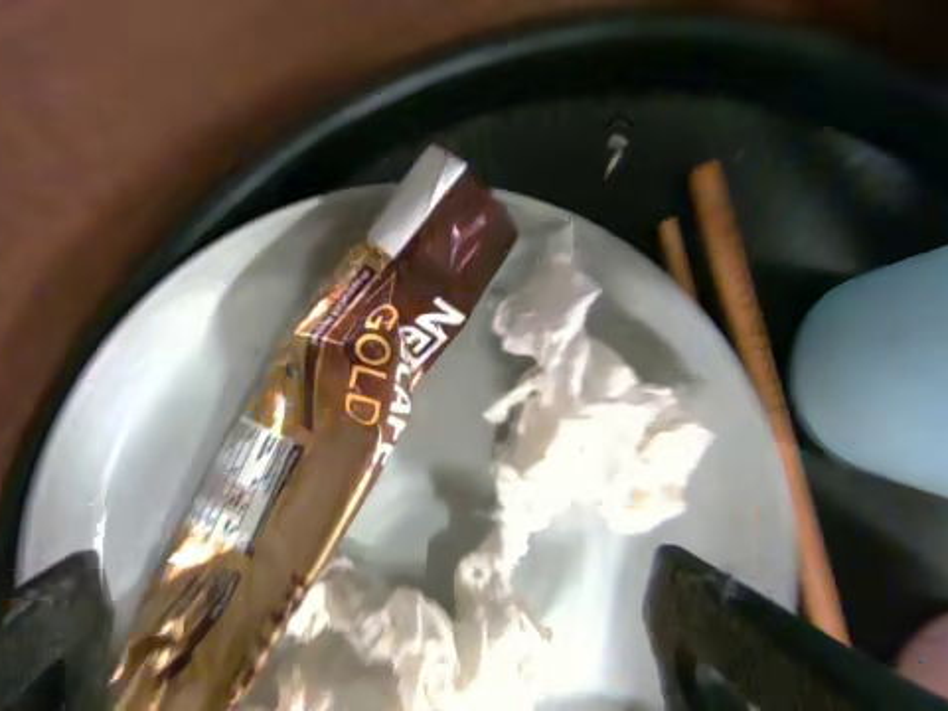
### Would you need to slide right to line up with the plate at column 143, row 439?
No

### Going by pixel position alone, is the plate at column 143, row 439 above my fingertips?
Yes.

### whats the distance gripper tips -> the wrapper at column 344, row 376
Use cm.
approx 6.3 centimeters

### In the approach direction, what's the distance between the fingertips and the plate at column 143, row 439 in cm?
It's 6.1 centimeters.

